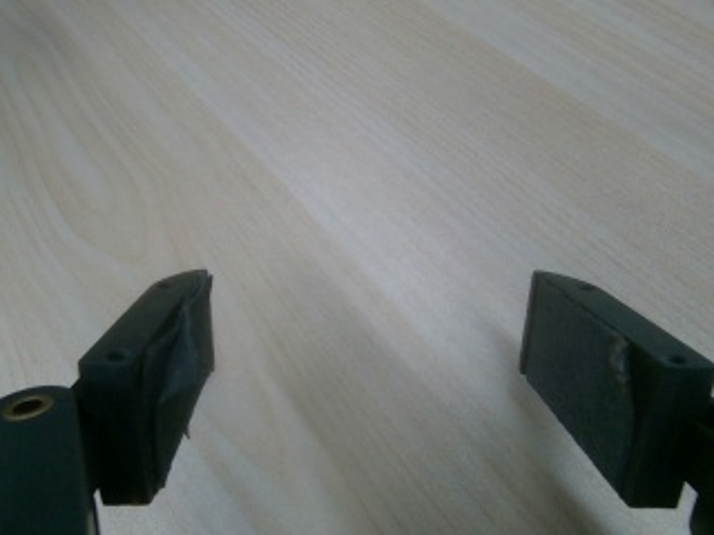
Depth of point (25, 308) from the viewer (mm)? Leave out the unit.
142
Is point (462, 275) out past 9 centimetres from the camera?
Yes
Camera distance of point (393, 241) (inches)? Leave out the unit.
5.4
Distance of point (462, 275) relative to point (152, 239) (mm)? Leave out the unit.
93
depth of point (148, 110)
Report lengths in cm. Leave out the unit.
16.9
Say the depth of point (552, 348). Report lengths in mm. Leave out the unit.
88
